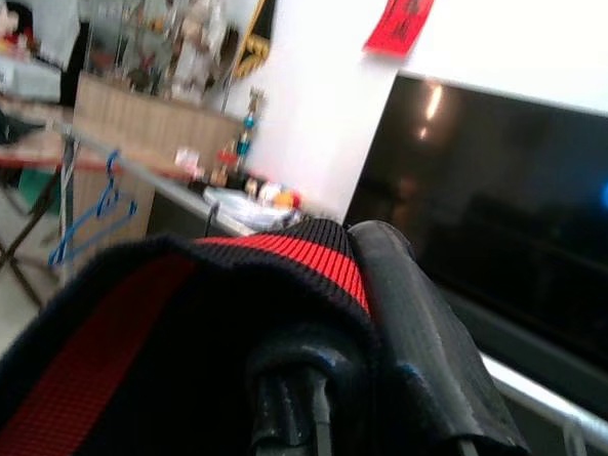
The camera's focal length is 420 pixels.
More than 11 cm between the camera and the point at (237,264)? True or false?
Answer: False.
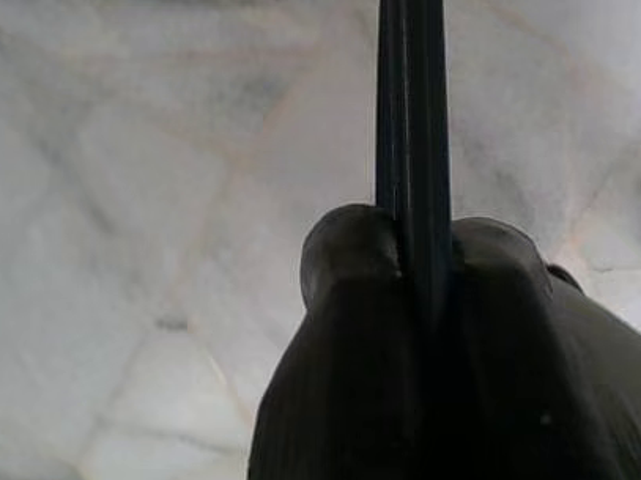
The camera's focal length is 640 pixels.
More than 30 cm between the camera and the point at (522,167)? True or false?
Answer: True.
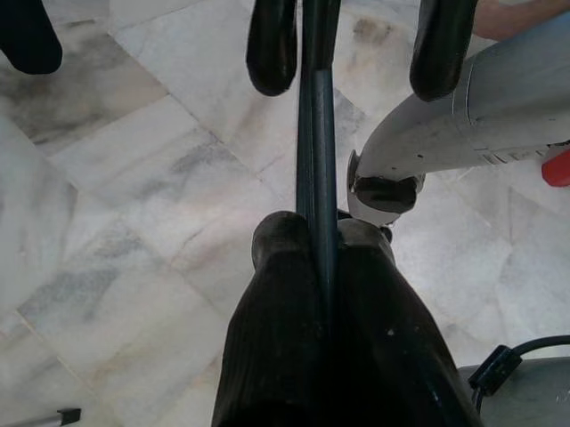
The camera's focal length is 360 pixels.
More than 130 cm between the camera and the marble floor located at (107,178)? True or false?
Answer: False.
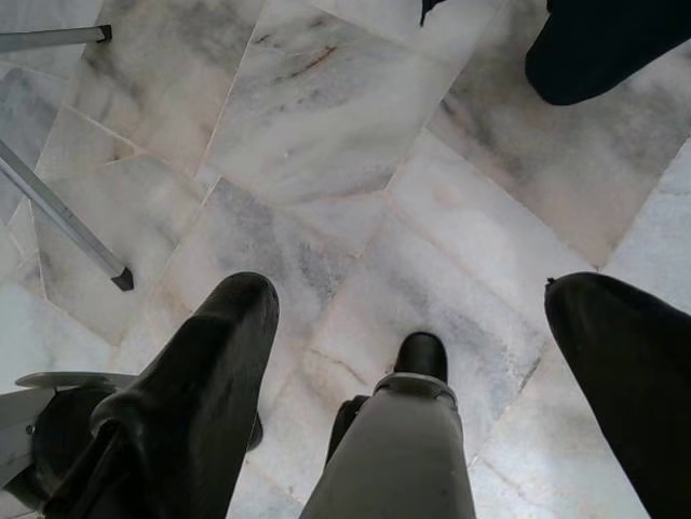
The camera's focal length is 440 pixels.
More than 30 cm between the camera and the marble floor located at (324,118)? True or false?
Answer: True.
